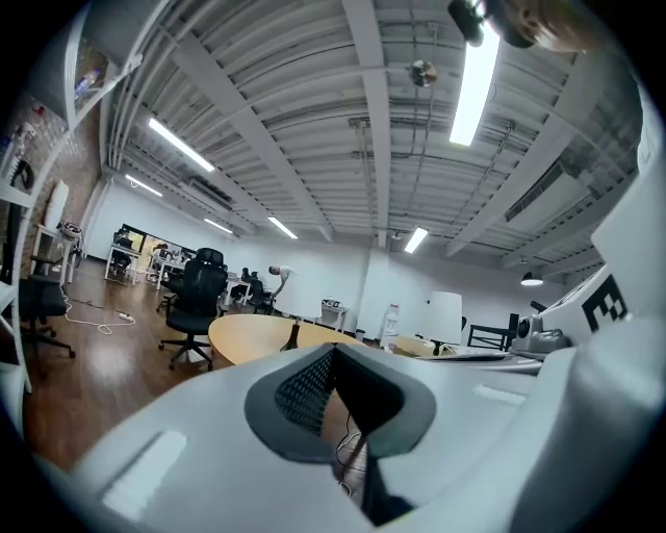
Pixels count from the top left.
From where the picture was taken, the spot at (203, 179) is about 292.6 centimeters away.
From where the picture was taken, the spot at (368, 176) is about 230.9 centimeters away.
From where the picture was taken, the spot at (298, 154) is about 215.4 centimeters away.
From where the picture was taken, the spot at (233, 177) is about 291.3 centimeters away.
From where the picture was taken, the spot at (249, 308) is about 427.1 centimeters away.
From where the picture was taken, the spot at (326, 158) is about 215.6 centimeters away.
